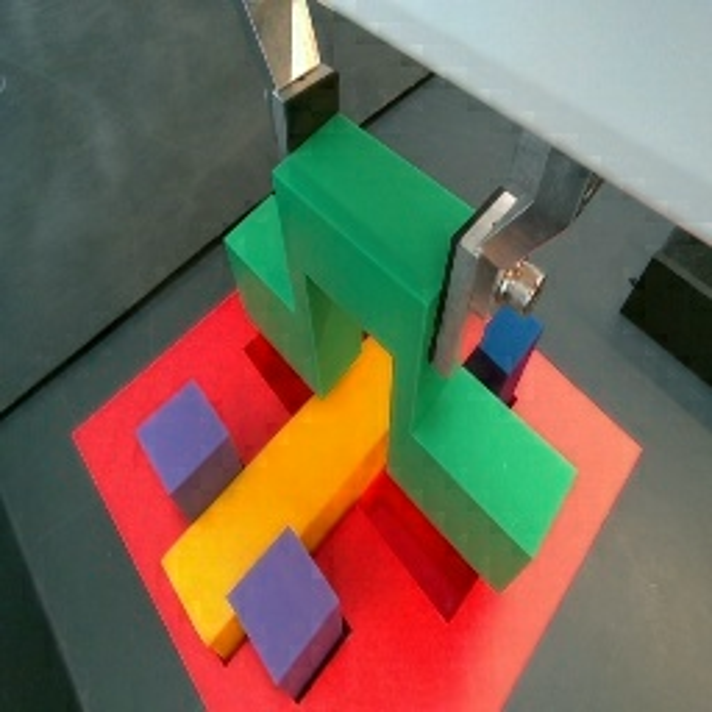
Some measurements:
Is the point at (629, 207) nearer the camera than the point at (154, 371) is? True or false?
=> false
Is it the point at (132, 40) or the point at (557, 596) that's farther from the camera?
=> point at (132, 40)
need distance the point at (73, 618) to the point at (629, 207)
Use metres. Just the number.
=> 0.500
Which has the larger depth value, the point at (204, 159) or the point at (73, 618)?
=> point at (204, 159)
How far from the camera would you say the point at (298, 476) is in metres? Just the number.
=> 0.207
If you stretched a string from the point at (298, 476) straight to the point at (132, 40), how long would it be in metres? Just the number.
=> 0.297
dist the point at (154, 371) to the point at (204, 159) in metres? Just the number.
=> 0.168
